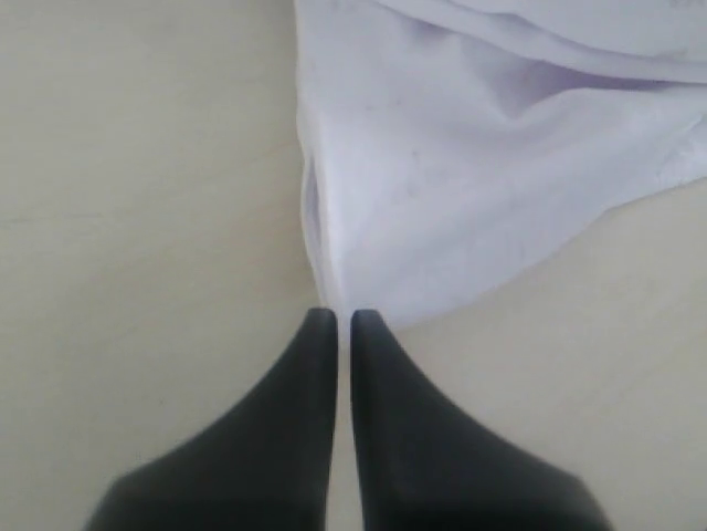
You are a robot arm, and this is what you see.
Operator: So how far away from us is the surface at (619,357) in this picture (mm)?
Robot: 241mm
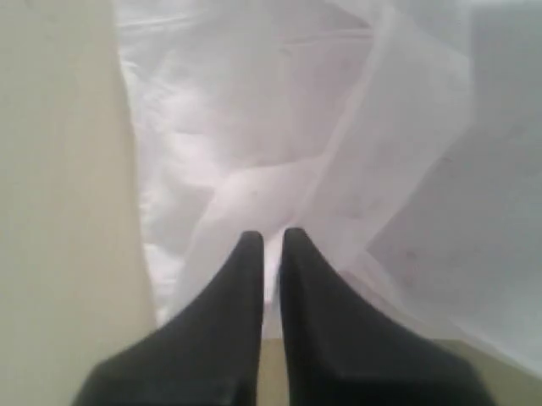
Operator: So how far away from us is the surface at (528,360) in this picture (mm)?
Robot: 159mm
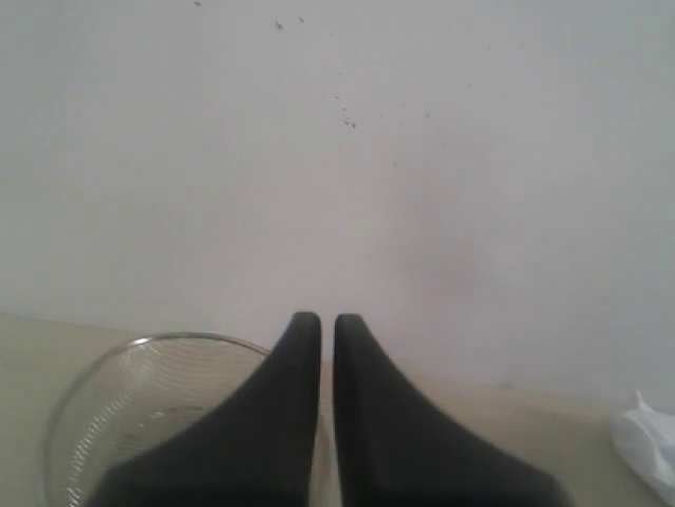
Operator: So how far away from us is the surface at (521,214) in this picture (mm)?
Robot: 661mm
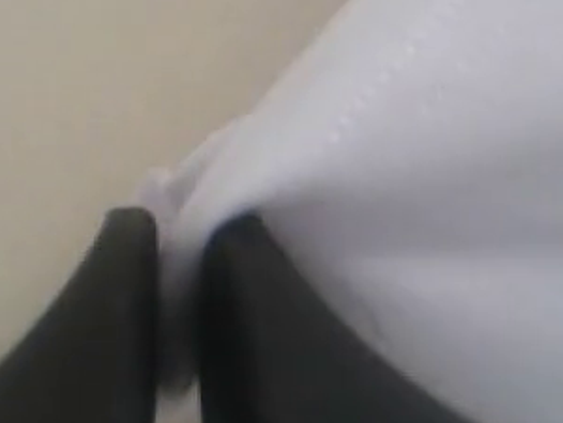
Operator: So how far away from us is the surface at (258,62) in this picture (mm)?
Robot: 208mm
